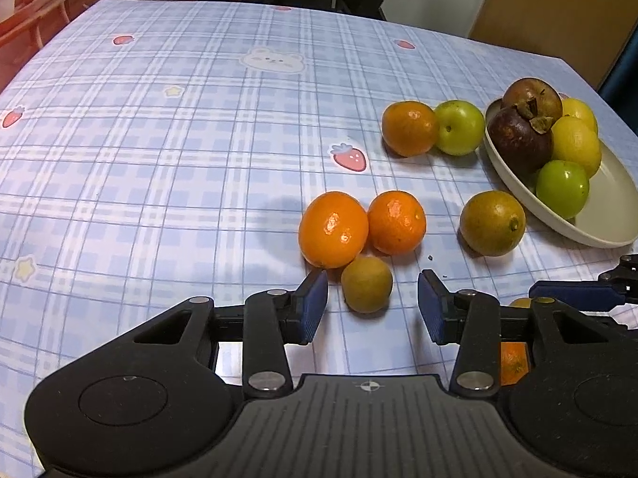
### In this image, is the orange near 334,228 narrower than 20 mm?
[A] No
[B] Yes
[A]

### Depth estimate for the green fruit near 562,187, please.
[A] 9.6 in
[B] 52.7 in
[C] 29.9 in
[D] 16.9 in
[A]

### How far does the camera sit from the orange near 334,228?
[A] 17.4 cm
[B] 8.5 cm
[A]

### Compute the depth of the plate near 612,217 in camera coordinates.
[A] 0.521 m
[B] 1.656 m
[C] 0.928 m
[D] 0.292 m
[D]

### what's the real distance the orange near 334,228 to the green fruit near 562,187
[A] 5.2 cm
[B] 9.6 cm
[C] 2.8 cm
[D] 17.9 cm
[D]

